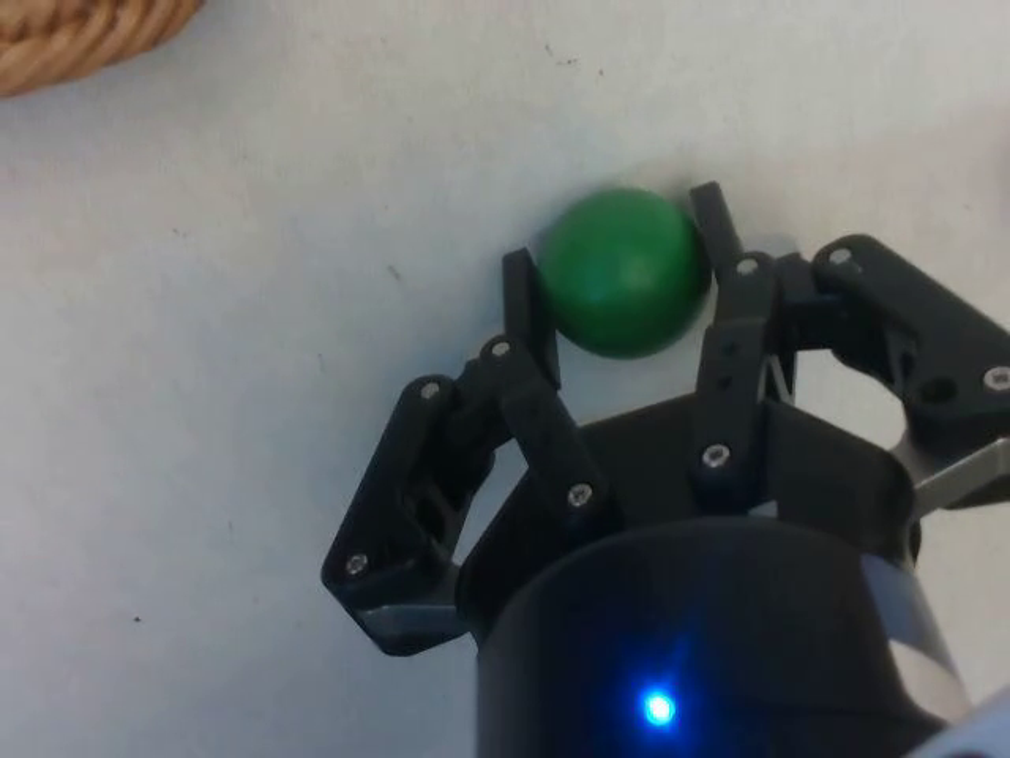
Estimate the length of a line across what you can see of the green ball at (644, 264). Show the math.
Real size: about 3.9 cm
Opposite edges: (547, 301), (701, 244)
Apparent size = sqrt((701 - 547)^2 + (301 - 244)^2) = 164 px
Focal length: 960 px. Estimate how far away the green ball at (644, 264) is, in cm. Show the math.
Distance = focal length * real size / apparent size = 960 * 3.9 / 164 = 22.8 cm
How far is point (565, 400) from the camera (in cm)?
29.5
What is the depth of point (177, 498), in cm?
30.8
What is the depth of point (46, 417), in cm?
28.7
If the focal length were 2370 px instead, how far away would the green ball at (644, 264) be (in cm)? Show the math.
Distance = focal length * real size / apparent size = 2370 * 3.9 / 164 = 56.4 cm
